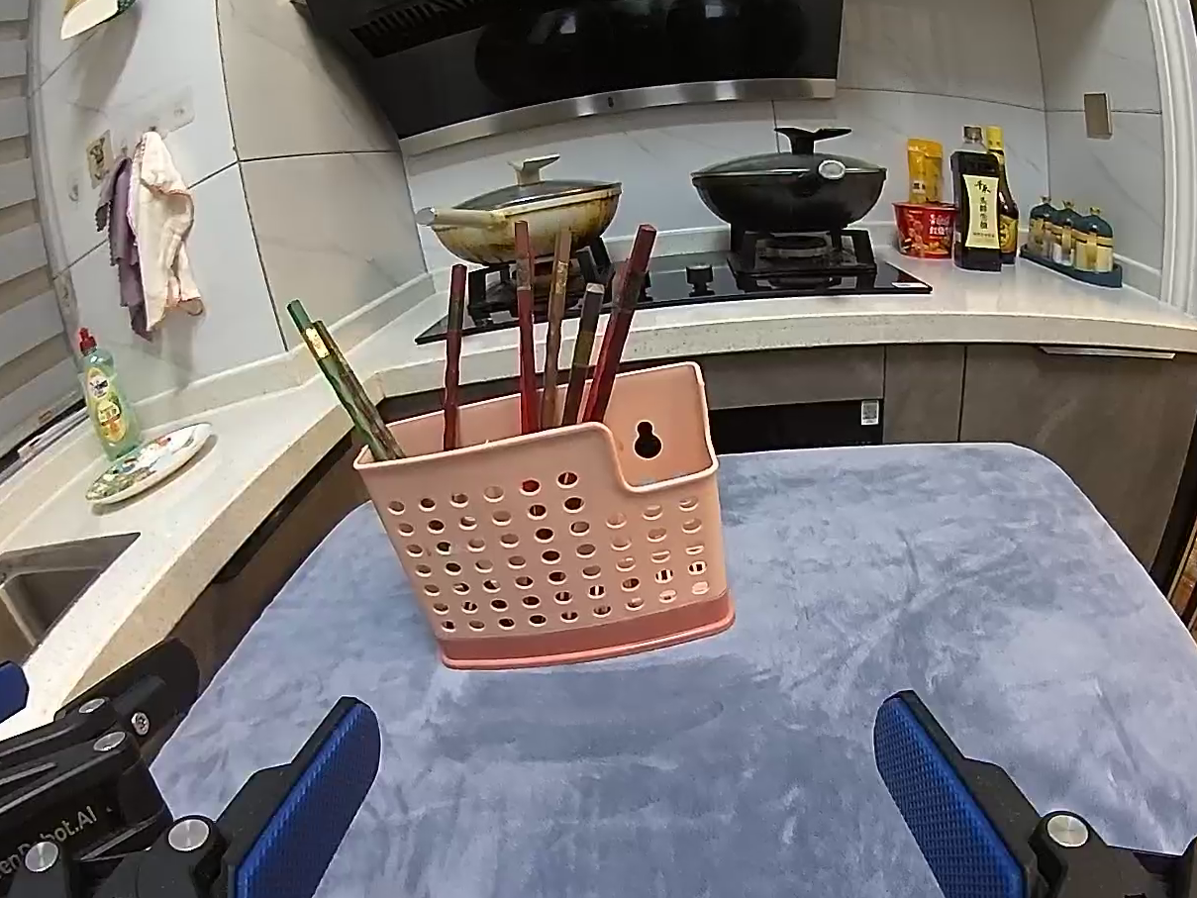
Hey, can you tell me if the pink perforated utensil holder at (571, 544) is narrower than 10 cm?
[A] No
[B] Yes
A
On the screen, to get to the pink perforated utensil holder at (571, 544), which vertical direction does the red chopstick at (632, 280) need to take?
[A] up
[B] down
B
In the image, to move the pink perforated utensil holder at (571, 544) to the dark brown chopstick at (461, 276), is the direction down or up?
[A] up
[B] down
A
